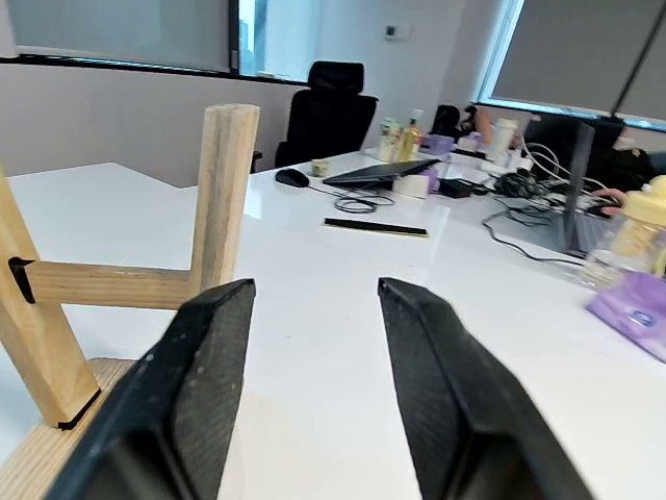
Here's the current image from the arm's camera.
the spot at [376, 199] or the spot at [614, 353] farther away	the spot at [376, 199]
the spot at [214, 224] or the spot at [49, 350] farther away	the spot at [49, 350]
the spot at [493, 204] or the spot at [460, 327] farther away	the spot at [493, 204]
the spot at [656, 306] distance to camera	36.0 centimetres
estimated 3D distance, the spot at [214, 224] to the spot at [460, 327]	11.1 centimetres
